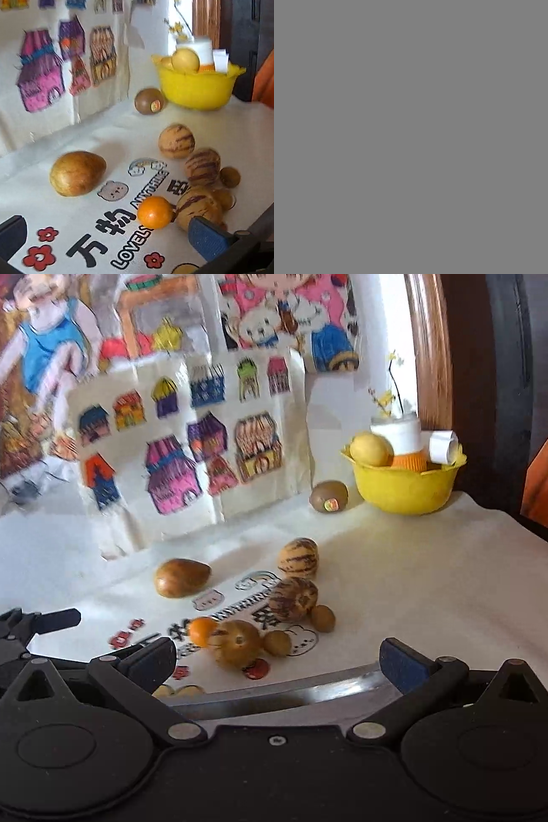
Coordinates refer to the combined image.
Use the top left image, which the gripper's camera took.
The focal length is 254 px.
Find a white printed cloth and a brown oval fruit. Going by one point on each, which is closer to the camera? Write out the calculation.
White printed cloth: pixel (259, 138), depth ~ 41.8 cm
Brown oval fruit: pixel (78, 173), depth ~ 27.4 cm
Depths: 27.4 < 41.8
Closer to the camera: brown oval fruit
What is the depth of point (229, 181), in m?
0.294
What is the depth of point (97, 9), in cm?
37.5
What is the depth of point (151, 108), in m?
0.499
